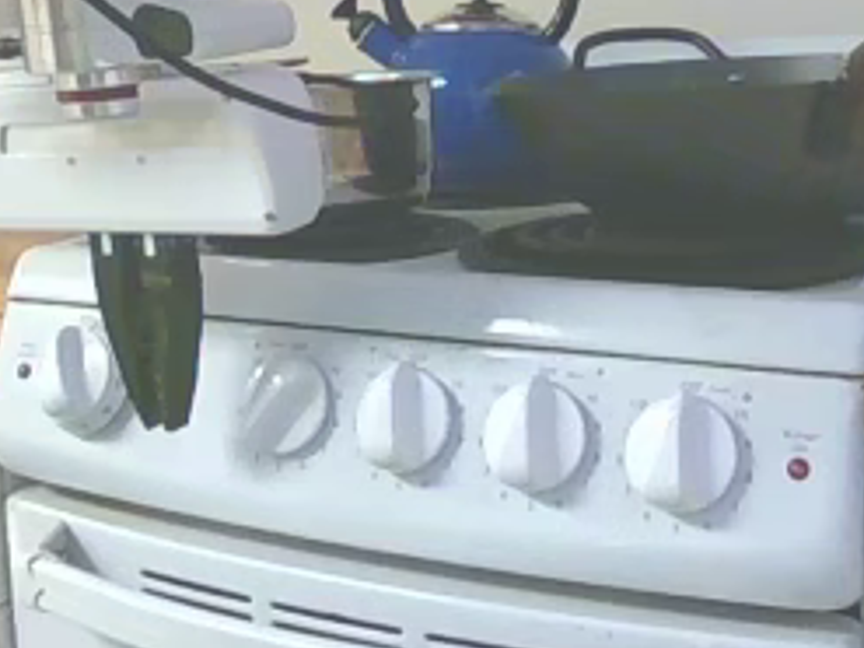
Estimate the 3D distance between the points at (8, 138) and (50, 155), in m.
0.03
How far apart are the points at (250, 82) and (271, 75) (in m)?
0.02
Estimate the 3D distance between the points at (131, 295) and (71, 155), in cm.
7.3
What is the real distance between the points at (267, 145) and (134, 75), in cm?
8.1
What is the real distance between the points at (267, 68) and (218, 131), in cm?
3.5
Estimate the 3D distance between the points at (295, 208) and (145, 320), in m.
0.11
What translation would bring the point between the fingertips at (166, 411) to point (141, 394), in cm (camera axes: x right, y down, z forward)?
-1.0, -1.0, -0.9
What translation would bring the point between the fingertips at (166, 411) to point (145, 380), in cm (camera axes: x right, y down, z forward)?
-0.8, -1.7, -0.9
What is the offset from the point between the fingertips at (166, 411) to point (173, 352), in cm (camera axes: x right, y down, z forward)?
0.7, -3.2, -1.7
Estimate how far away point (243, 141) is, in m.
0.60
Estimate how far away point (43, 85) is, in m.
0.67
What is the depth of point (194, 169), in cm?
62.4
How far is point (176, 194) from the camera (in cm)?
63.1
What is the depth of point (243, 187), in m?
0.61
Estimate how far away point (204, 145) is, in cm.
61.9
